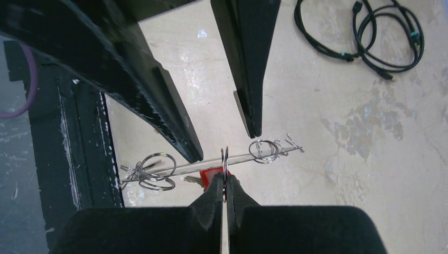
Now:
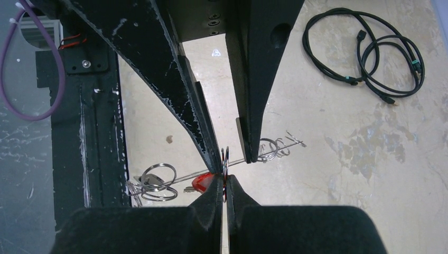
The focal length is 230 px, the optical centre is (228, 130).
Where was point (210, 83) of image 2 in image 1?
[197, 67]
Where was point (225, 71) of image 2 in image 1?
[213, 53]
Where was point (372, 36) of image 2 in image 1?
[368, 7]
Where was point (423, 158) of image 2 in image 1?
[421, 134]
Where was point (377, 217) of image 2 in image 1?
[375, 197]
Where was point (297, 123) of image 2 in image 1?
[291, 105]
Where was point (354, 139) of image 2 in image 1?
[350, 119]
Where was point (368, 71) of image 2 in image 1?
[365, 46]
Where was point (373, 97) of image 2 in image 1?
[370, 73]
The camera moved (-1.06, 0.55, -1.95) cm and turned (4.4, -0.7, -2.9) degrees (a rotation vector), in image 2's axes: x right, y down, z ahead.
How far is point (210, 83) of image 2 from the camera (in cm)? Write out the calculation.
In image 1: (197, 67)
Lens distortion: small
With the camera's turn undone = (197, 67) rotated by (-4.4, 0.7, 2.9) degrees = (203, 84)
Shift in x = 203 - 210 = -7 px, too small to triangulate
Depth by eye: about 42.9 cm
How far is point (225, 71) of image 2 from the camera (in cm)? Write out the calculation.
In image 1: (213, 53)
Lens distortion: small
With the camera's turn undone = (213, 53) rotated by (-4.4, 0.7, 2.9) degrees = (220, 72)
Shift in x = 220 - 225 = -5 px, too small to triangulate
Depth by eye: about 43.7 cm
